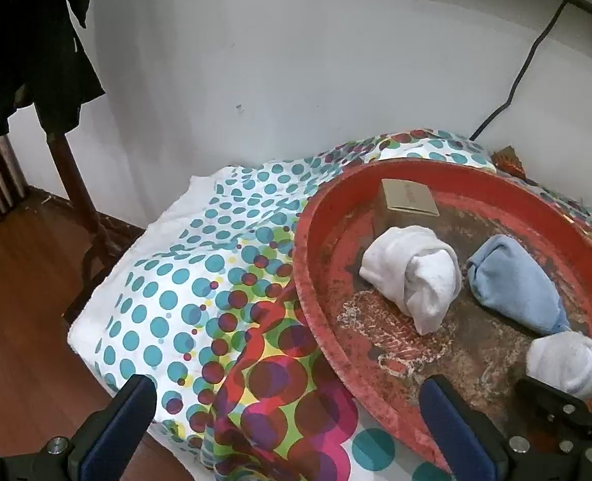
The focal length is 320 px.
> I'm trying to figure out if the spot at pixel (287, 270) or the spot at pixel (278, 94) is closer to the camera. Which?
The spot at pixel (287, 270)
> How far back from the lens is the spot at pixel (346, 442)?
About 141 mm
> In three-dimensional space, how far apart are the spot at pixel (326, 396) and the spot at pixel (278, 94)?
About 538 mm
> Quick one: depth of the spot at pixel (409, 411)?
About 151 mm
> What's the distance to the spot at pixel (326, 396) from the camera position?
About 162 mm
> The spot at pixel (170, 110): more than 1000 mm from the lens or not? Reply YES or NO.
NO
